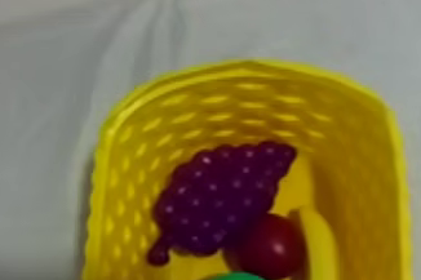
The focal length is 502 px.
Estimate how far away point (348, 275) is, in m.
0.333
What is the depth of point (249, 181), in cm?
37.0
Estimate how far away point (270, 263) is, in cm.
34.4
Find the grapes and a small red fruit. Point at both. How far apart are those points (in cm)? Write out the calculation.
Grapes: pixel (221, 198), depth ≈ 36.5 cm
Small red fruit: pixel (269, 245), depth ≈ 34.5 cm
Gap in the image plane ≈ 4.6 cm
Depth gap = 36.5 - 34.5 = 2.0 cm
Straight-line distance = √(gap in the image plane² + depth gap²) = √(4.6² + 2.0²) = 5.0 cm
